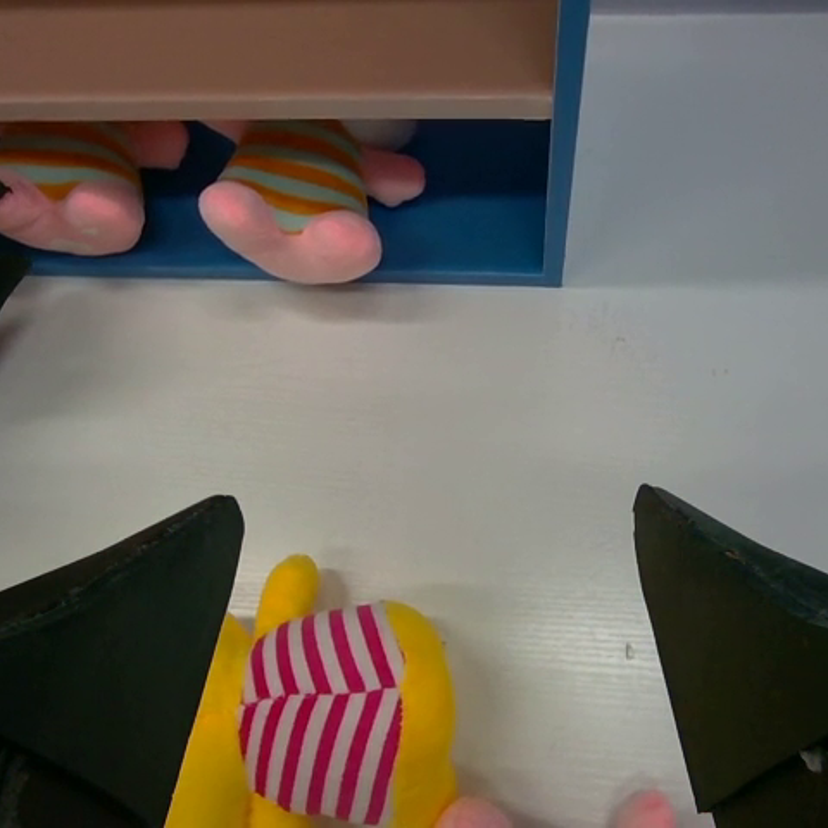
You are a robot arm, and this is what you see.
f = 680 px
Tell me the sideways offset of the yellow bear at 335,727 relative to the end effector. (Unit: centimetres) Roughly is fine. left by 4 cm
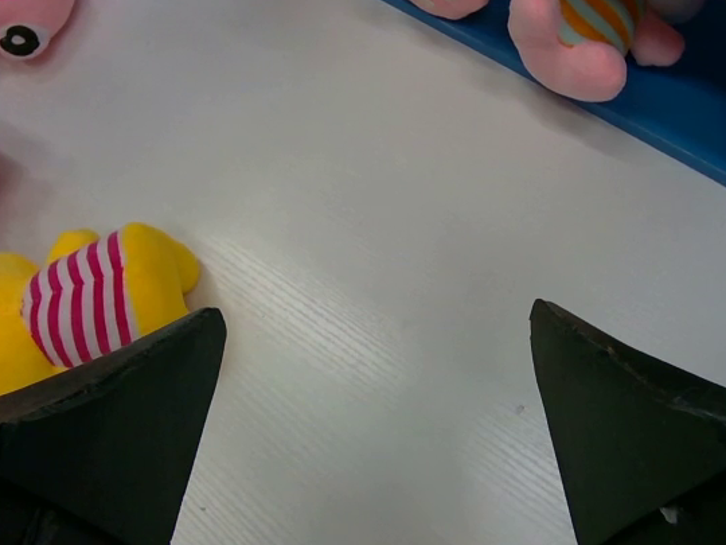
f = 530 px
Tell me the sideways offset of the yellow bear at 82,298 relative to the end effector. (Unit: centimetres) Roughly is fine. left by 17 cm
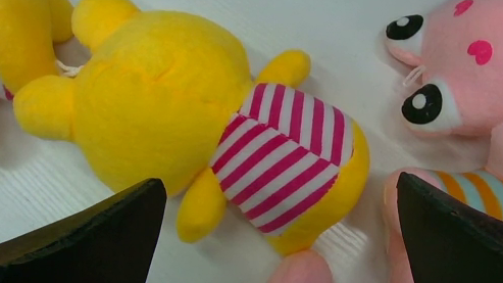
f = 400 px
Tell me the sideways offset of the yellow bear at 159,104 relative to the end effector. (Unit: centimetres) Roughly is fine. left by 6 cm
